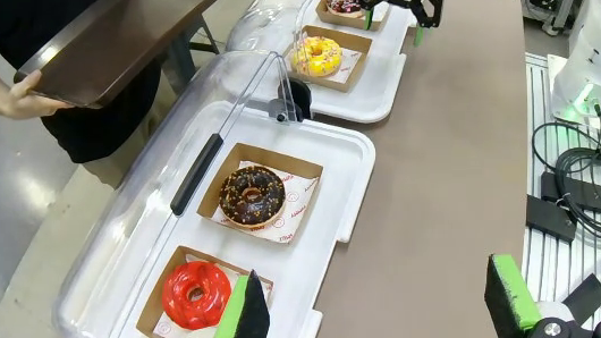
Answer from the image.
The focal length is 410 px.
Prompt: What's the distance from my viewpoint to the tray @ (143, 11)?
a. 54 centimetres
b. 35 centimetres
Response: a.

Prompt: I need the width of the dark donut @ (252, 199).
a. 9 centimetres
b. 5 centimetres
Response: a.

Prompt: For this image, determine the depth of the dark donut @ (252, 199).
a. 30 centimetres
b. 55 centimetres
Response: b.

